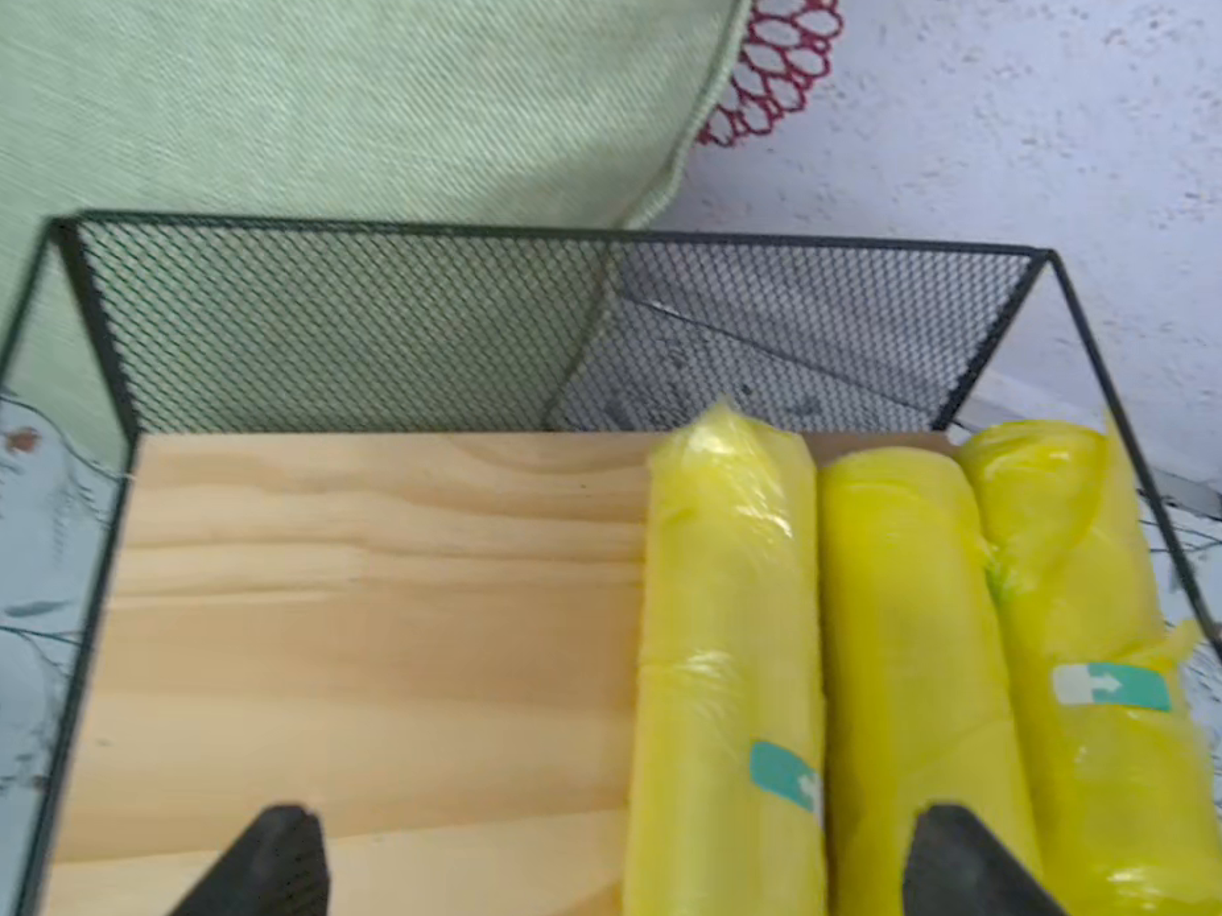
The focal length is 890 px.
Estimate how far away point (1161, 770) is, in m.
0.221
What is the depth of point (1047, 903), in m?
0.077
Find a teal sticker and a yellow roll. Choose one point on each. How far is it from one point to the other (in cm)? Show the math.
Teal sticker: at (1085, 683), depth ≈ 23.6 cm
Yellow roll: at (723, 858), depth ≈ 19.5 cm
Difference across the image ≈ 10.4 cm
Depth difference = 23.6 - 19.5 = 4.1 cm
Total distance = √(difference across the image² + depth difference²) = √(10.4² + 4.1²) = 11.2 cm
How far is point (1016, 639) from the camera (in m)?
0.251
